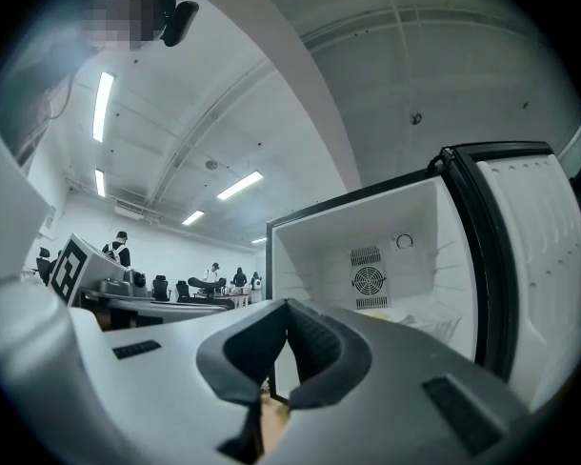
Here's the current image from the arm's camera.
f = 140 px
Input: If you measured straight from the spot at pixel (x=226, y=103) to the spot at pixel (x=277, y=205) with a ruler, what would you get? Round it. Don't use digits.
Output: two hundred ninety-seven centimetres
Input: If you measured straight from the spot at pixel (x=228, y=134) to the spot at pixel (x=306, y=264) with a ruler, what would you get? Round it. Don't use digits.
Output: two hundred seventy-five centimetres
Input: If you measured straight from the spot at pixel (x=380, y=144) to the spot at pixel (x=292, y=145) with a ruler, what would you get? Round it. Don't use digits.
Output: one hundred seventy-one centimetres
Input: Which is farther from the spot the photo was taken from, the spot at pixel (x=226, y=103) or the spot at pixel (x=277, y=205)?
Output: the spot at pixel (x=277, y=205)
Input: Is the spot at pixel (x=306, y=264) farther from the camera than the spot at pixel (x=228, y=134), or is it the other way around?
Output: the spot at pixel (x=228, y=134)
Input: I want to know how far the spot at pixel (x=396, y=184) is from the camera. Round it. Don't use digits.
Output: twenty-two centimetres
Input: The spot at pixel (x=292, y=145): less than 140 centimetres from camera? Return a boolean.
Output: false
